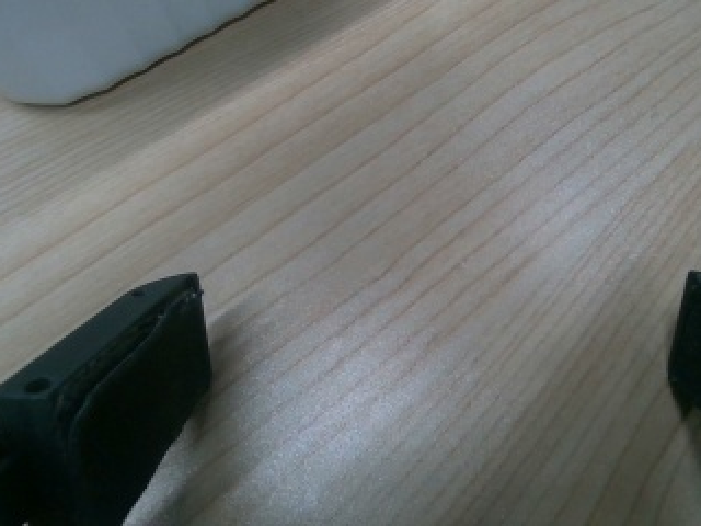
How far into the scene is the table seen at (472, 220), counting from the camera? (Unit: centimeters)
~11.1 cm
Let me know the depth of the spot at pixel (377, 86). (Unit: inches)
~5.2 in
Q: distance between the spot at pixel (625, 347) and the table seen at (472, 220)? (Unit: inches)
~1.7 in
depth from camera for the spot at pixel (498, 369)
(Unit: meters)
~0.095 m
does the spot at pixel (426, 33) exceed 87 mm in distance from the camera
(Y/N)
Y
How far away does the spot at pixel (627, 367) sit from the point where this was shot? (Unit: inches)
~3.6 in
